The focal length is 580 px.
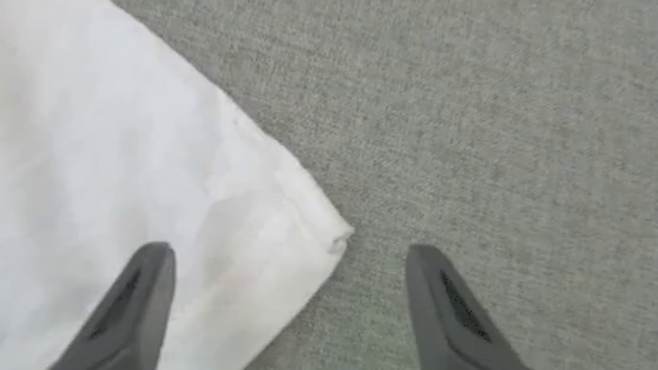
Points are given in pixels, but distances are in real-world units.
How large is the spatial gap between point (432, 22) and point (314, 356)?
0.089 meters

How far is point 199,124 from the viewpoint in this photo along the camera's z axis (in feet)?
0.422

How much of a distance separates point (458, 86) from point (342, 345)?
71 mm

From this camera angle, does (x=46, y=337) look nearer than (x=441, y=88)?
Yes

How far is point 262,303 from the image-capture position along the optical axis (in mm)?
127

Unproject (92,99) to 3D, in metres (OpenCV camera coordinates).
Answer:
(-0.051, -0.018, 0.124)

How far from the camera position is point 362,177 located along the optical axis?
0.139m

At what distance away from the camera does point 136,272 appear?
94mm

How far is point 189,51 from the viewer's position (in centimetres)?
13.4

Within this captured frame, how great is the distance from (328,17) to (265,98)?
0.028 meters

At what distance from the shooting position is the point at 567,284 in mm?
147

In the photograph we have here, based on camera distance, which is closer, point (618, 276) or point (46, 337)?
point (46, 337)

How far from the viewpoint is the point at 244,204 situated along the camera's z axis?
0.129 m

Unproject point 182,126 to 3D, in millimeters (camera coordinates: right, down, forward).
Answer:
(-33, -13, 128)

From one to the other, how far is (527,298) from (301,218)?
59mm

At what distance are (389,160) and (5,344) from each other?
0.092 metres

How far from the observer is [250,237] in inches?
5.05

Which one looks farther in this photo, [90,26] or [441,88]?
[441,88]

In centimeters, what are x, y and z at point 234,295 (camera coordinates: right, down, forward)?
(-2.1, 2.4, 12.6)

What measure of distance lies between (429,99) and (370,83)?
16 millimetres

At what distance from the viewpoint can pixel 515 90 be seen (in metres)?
0.157
